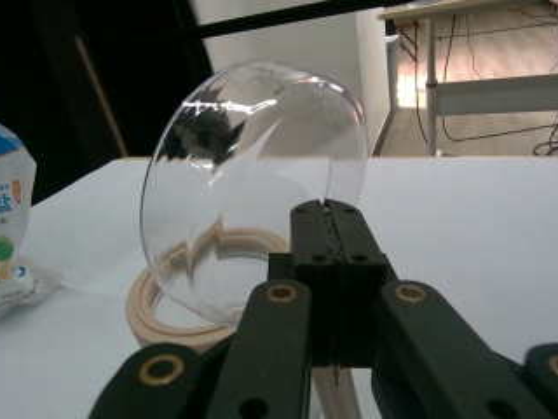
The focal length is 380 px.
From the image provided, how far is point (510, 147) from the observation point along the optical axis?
72.09 inches

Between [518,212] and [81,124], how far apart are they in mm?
1550

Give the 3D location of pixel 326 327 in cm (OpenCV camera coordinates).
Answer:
(1.1, 2.6, 8.2)

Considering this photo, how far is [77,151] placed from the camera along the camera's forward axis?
148.1 centimetres

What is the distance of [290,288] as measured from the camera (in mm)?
73

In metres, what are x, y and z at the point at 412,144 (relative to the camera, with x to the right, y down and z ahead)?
(0.733, -0.359, 2.056)

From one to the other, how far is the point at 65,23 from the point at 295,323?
1700 millimetres

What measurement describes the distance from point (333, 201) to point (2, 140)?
29.3 cm

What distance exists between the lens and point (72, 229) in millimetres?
459

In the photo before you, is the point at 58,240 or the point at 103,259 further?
the point at 58,240

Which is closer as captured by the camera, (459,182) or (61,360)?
(61,360)

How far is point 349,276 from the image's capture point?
79mm

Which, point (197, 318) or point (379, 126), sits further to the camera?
point (379, 126)

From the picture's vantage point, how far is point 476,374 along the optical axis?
5.0cm

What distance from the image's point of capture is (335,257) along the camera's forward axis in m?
0.083

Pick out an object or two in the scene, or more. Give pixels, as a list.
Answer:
- clear plastic lid (258,184)

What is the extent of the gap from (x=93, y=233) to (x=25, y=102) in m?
1.174

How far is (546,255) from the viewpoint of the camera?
0.891 ft
